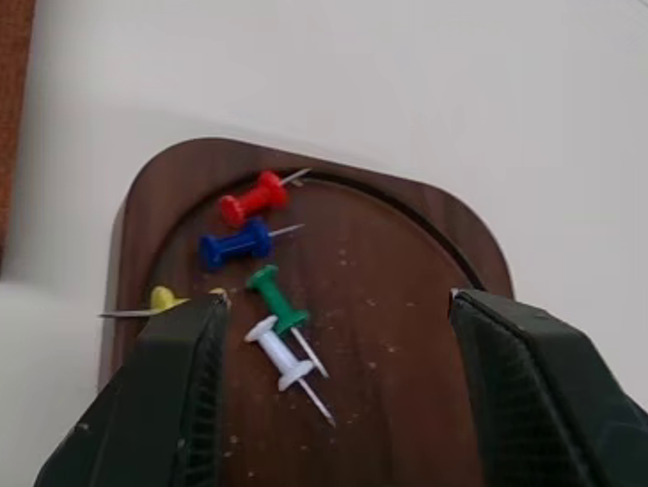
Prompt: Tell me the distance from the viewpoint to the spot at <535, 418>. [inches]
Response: Along the camera's viewing axis, the spot at <535, 418> is 2.9 inches out.

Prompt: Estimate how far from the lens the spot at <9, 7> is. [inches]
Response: The distance between the camera and the spot at <9, 7> comes out to 5.4 inches.

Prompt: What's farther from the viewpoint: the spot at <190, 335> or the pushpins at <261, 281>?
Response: Of the two, the spot at <190, 335> and the pushpins at <261, 281>, the farther is the pushpins at <261, 281>.

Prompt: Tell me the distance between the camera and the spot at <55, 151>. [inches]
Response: The distance from the camera to the spot at <55, 151> is 5.5 inches.

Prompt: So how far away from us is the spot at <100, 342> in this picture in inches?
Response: The spot at <100, 342> sits 5.2 inches from the camera.

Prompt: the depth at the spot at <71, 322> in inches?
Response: The estimated depth of the spot at <71, 322> from the camera is 5.1 inches.

